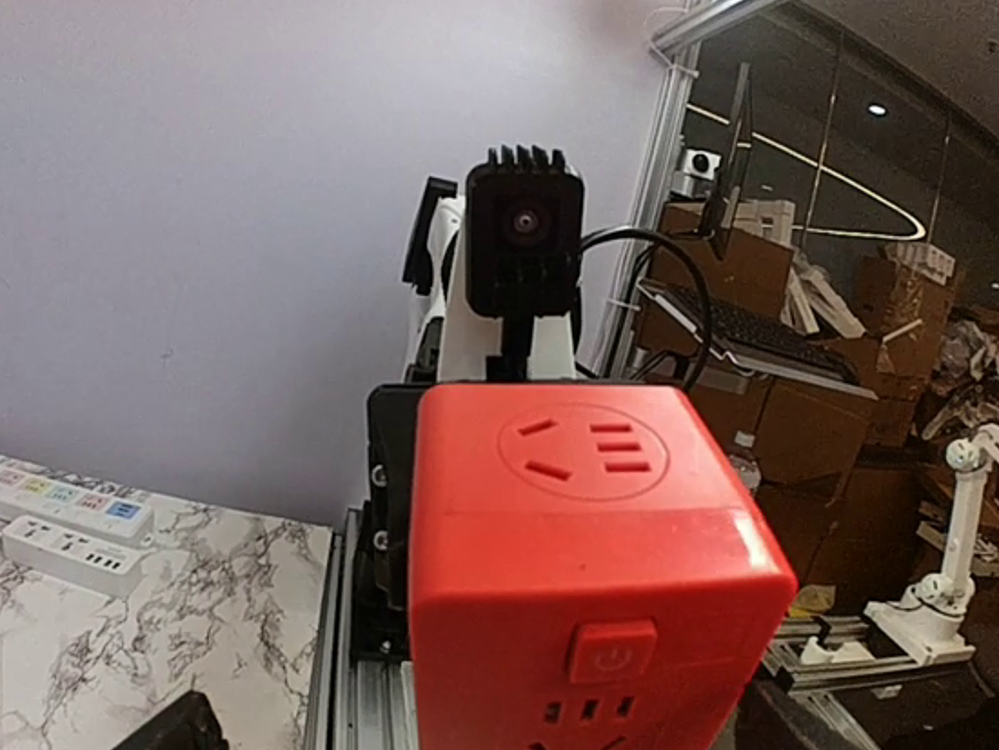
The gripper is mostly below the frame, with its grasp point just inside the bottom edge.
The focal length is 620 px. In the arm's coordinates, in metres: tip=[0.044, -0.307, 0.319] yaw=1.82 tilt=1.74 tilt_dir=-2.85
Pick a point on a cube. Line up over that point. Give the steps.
Cube: at (589, 582)
Going straight down, the gripper lands at: (478, 731)
Error right in the image ≈ 0.007 m
Error up in the image ≈ -0.005 m (measured in the arm's xy plane; from this camera angle, the point appears above the landing spot)
Image right, in the arm's axes = (cos(yaw), sin(yaw)) = (cos(1.82), sin(1.82)) = (-0.247, 0.969)
Image up, in the arm's axes = (-sin(yaw), cos(yaw)) = (-0.969, -0.247)
Move = error right * image right + error up * image up = 0.007 * (-0.247, 0.969) + (-0.005) * (-0.969, -0.247) = (0.003, 0.008) m
Target = tip + move = (0.044, -0.307) + (0.003, 0.008) = (0.047, -0.299) m
Length of the move = sqrt(0.003^2 + 0.008^2) = 0.009 m
Lined up to begin with (within 0.02 m)? 0.009 < 0.02, so yes
